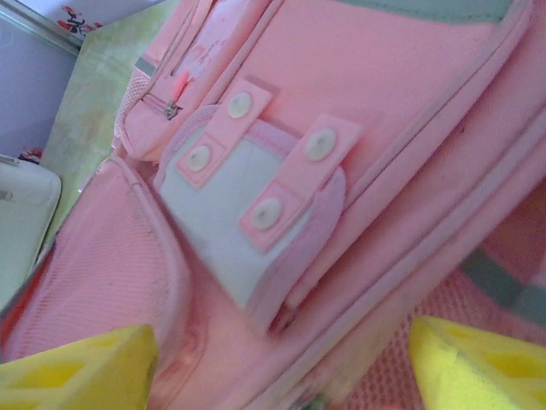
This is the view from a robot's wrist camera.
The displacement from the fingertips to the bag located at <322, 188> in the end-effector frame is 1.4 cm to the right, 3.0 cm up and 3.7 cm forward.
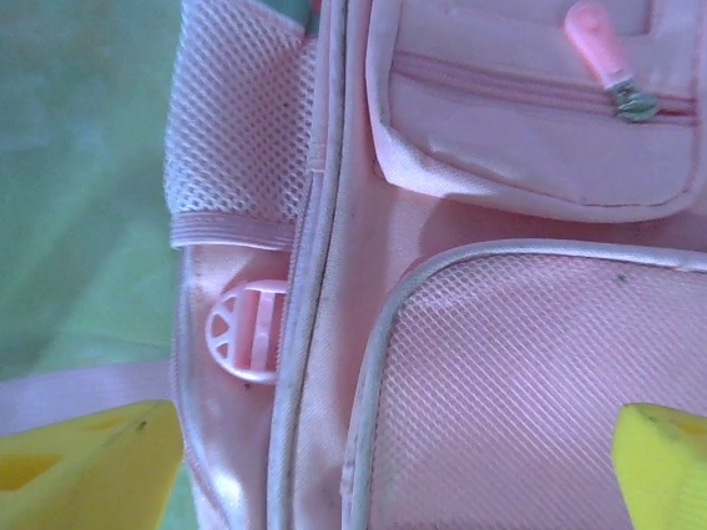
The displacement from the fingertips to the large soft pink fabric backpack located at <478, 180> in the end-effector frame is 2.3 cm to the right, 1.8 cm up and 6.6 cm forward.
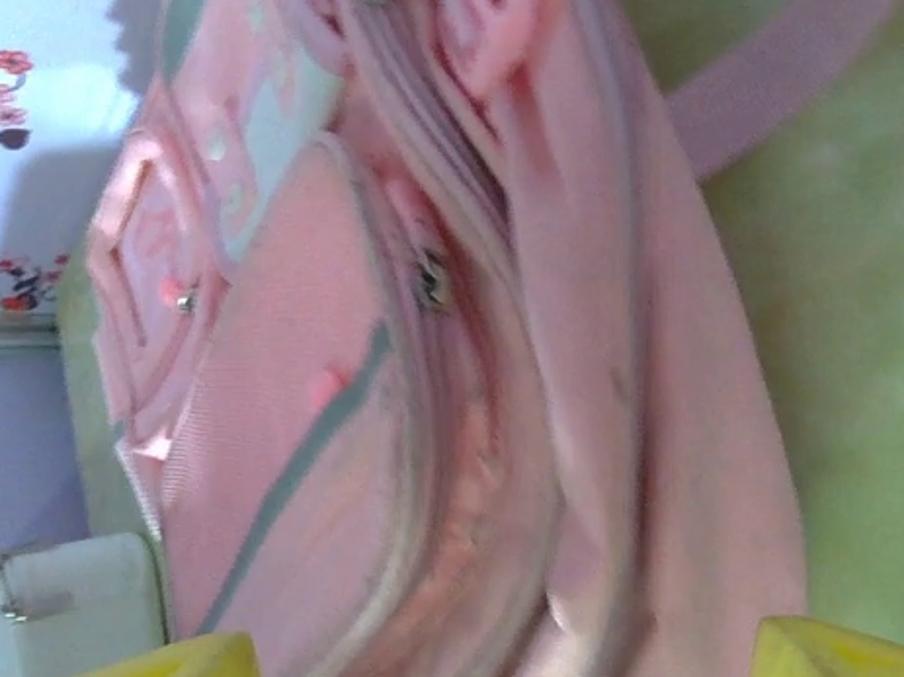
The displacement from the fingertips to the pink strap located at <768, 79> in the end-effector frame is 7.0 cm to the right, 5.7 cm up and 13.9 cm forward.
